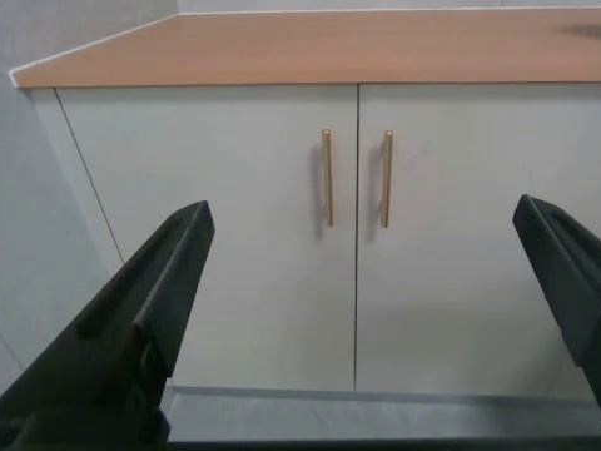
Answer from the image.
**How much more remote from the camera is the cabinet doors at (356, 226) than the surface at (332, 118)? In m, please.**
0.092 meters

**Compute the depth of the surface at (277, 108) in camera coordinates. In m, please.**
0.532 meters

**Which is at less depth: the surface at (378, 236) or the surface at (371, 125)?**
The surface at (371, 125)

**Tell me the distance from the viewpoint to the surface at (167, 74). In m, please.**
0.519 meters

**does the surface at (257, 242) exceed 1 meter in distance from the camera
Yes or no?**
No

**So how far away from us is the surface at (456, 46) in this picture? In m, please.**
0.567 meters

